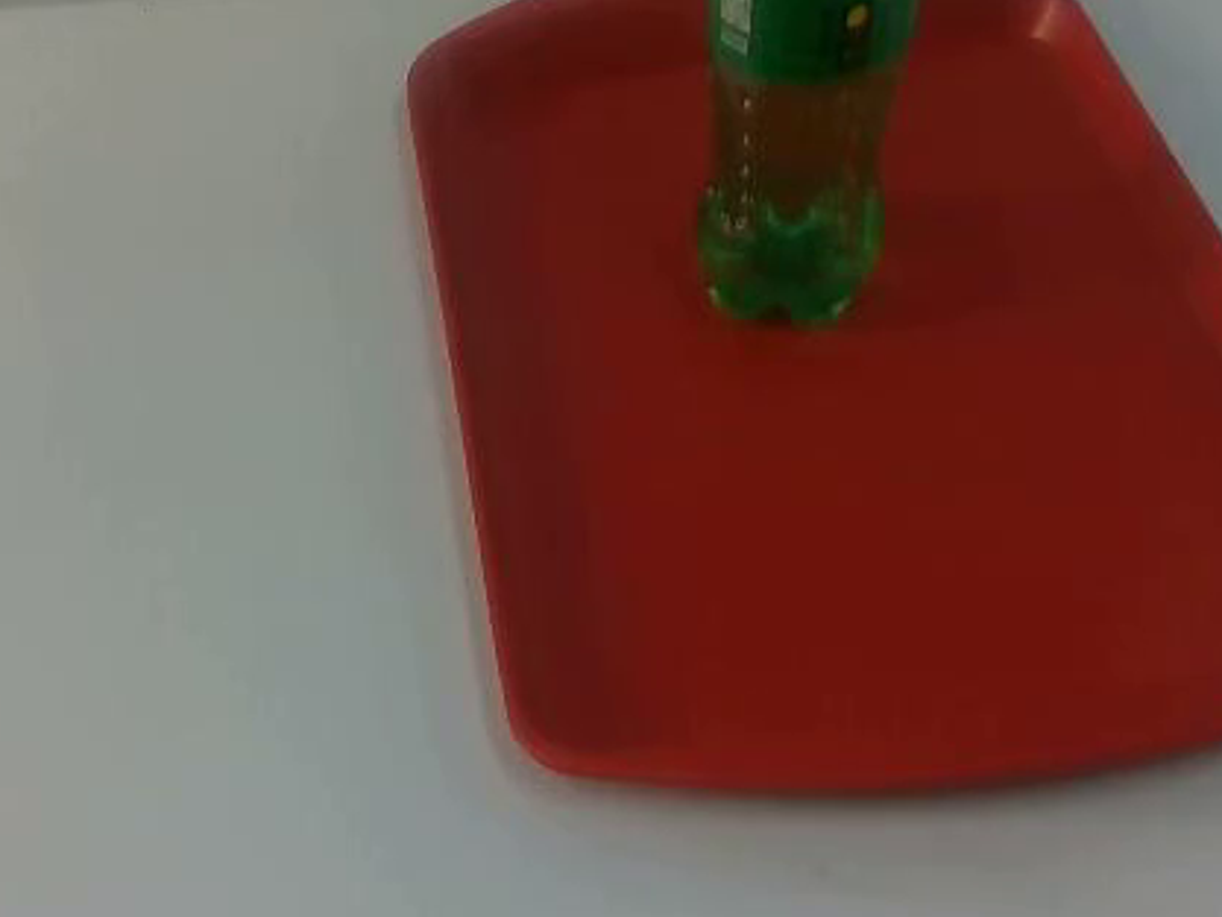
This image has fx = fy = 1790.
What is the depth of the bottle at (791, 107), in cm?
52.6
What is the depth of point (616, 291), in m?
0.602
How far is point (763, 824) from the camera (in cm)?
46.6
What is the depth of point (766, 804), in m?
0.470
